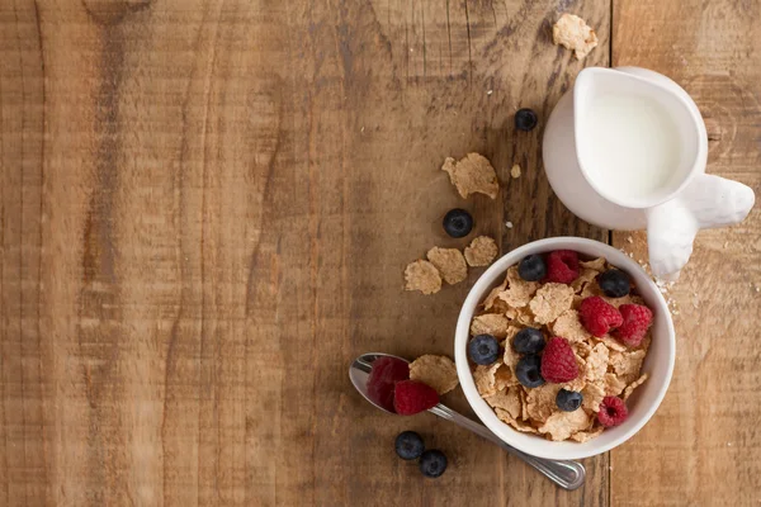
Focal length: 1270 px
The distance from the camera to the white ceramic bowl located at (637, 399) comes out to sixty-seven centimetres.
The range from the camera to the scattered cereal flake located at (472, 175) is seventy-one centimetres.
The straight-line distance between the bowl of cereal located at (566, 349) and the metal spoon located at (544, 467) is ten centimetres.
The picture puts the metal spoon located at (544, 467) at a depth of seventy-one centimetres.
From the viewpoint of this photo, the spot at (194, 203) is seventy-three centimetres away.
